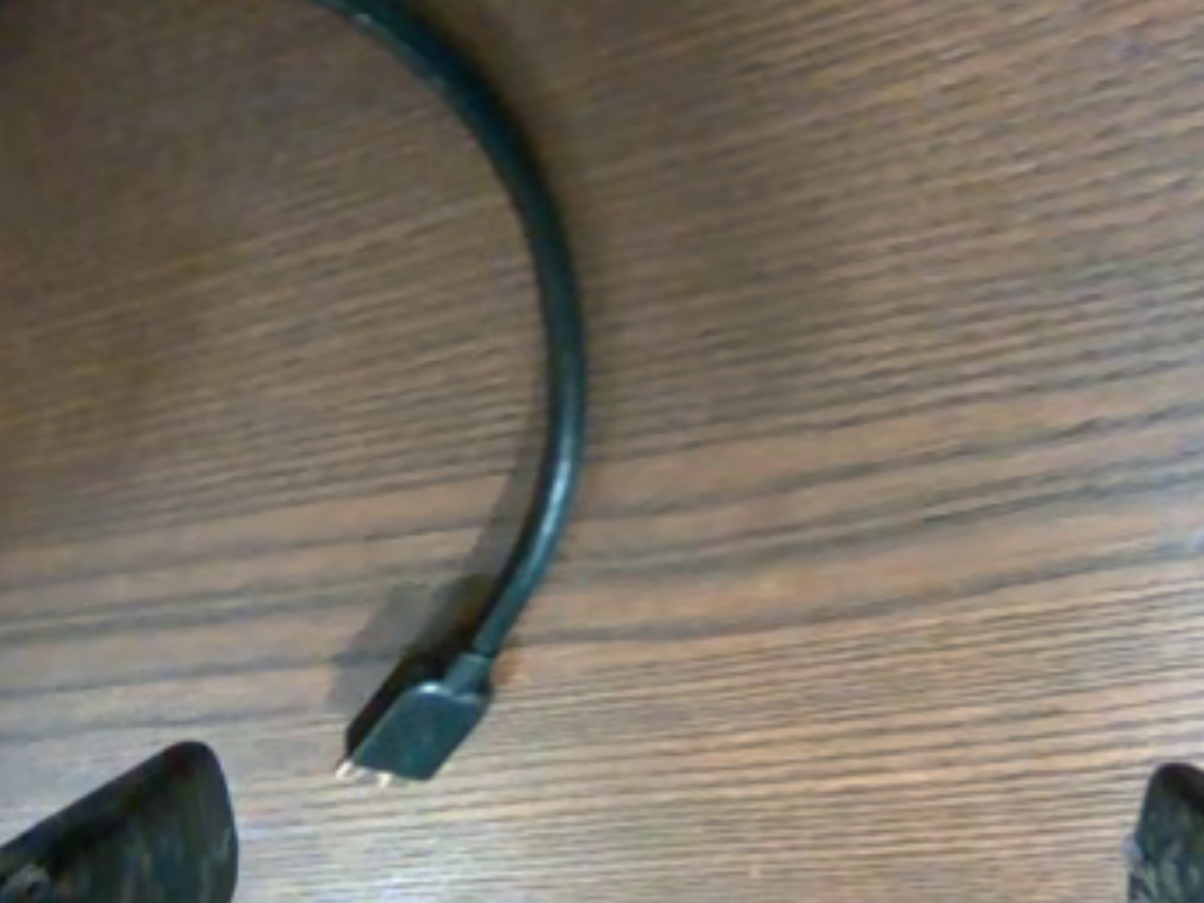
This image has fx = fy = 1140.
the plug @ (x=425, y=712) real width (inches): 0.6
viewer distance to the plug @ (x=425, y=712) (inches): 7.0
